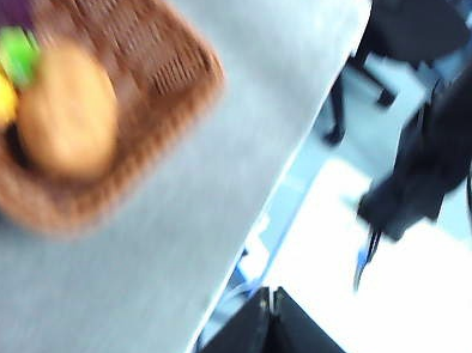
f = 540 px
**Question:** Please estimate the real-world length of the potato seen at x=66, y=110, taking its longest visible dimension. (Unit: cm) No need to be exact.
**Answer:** 10

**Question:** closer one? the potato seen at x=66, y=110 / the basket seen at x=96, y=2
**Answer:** potato

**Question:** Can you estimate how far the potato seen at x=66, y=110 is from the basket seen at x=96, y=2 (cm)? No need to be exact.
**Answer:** 13

